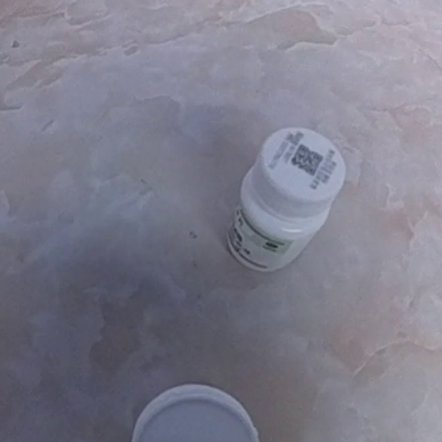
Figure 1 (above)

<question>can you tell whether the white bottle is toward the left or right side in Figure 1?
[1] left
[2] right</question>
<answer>2</answer>
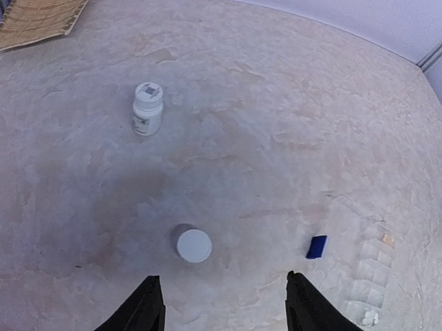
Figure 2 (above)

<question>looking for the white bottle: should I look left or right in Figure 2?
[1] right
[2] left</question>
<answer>2</answer>
